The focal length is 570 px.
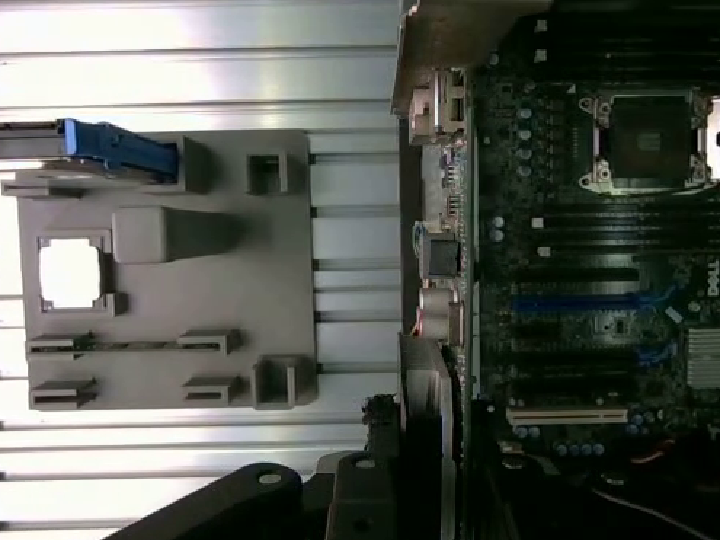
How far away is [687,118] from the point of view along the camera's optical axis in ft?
1.29

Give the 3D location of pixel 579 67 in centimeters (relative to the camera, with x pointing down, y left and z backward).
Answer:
(-14.4, -15.7, -39.4)

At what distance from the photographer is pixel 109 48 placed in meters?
0.43

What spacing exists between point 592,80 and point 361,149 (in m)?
0.17

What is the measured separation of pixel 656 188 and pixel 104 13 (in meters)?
0.43

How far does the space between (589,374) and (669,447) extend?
7.1 cm

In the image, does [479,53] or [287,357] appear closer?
[479,53]

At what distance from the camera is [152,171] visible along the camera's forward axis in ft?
1.20

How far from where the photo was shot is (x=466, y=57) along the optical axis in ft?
0.42

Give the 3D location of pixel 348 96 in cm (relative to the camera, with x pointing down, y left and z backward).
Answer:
(-12.9, 0.8, -42.5)

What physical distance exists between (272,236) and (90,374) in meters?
0.17

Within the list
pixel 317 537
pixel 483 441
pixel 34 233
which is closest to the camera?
pixel 317 537

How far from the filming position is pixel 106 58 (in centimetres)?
43.5

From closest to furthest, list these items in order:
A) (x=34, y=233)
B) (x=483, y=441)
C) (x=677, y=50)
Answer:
(x=483, y=441)
(x=677, y=50)
(x=34, y=233)

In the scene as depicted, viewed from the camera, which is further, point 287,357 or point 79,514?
point 79,514

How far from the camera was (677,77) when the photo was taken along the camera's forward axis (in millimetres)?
391

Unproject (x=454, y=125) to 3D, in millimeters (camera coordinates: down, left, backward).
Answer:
(-34, -23, -135)

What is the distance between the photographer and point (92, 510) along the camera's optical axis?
46.3 centimetres

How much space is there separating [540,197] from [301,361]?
0.21 meters

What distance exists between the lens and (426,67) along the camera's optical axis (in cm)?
13.6

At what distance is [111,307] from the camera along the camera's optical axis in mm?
430

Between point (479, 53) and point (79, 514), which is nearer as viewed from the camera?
point (479, 53)

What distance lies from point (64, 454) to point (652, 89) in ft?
1.71
